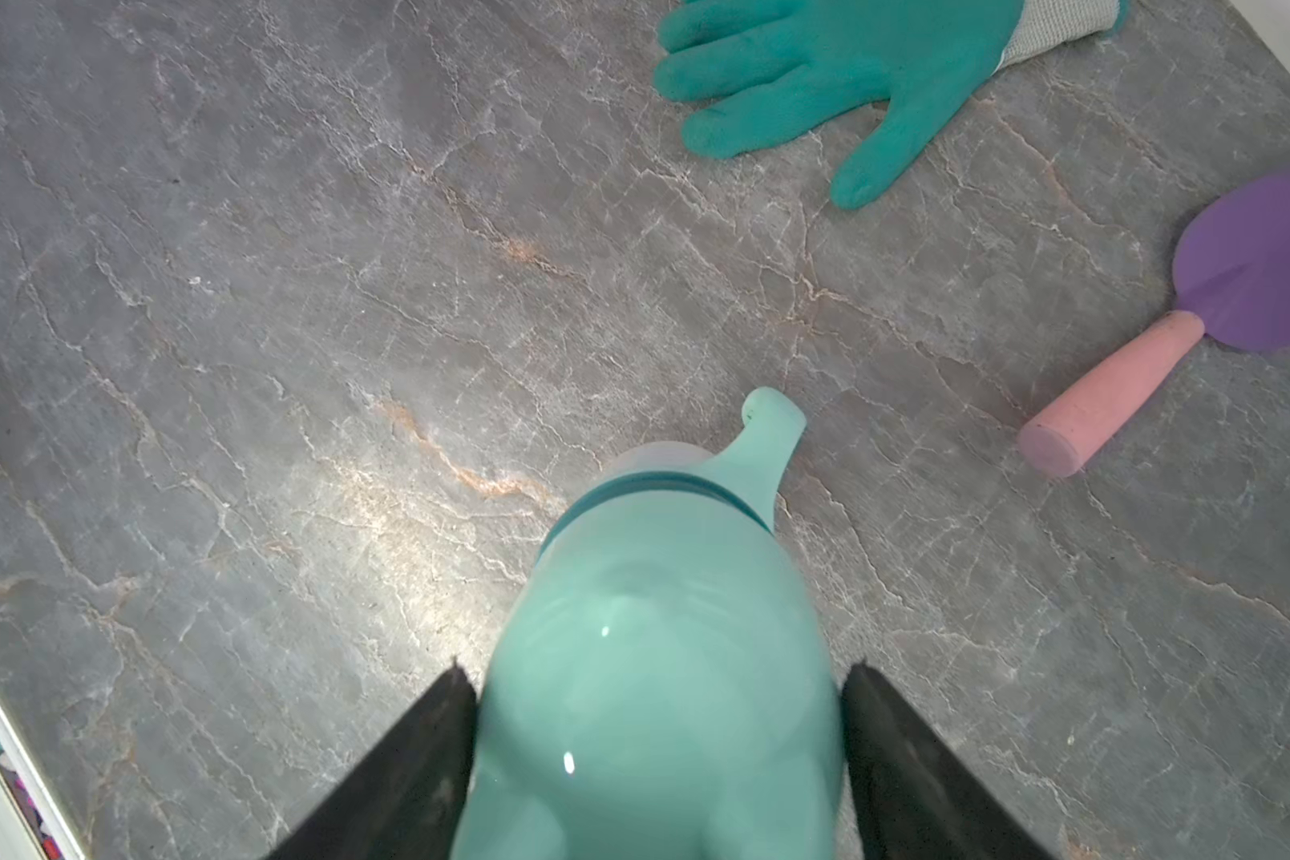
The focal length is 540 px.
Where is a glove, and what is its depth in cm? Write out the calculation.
Position in the image: (893, 18)
Opposite edges: (689, 100), (1089, 33)
Apparent span = sqrt((1089 - 689)^2 + (100 - 33)^2) = 406 px
True span: about 19.9 cm
Distance from the camera = focal length * true span / apparent span = 540 * 19.9 / 406 = 26.5 cm
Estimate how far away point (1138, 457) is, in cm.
26.1
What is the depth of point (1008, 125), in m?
0.272
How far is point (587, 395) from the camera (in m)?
0.273
